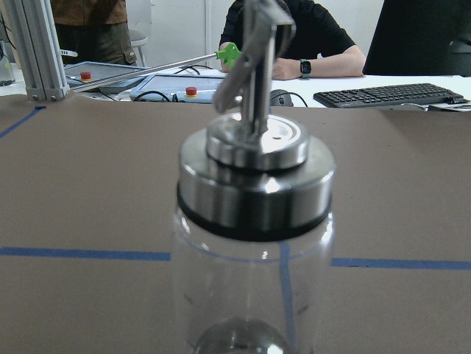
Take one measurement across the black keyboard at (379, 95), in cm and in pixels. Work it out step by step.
Actual span ~ 44.8 cm
Endpoints: (313, 98), (454, 92)
Span in pixels = sqrt((454 - 313)**2 + (98 - 92)**2) = 141 px
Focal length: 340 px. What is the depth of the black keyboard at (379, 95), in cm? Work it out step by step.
Depth = focal length * actual span / span in pixels = 340 * 44.8 / 141 = 108.0 cm
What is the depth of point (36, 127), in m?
0.527
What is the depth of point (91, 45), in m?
1.528
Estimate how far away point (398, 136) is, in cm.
53.9
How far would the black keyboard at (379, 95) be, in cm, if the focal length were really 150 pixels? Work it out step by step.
Depth = focal length * actual span / span in pixels = 150 * 44.8 / 141 = 47.7 cm
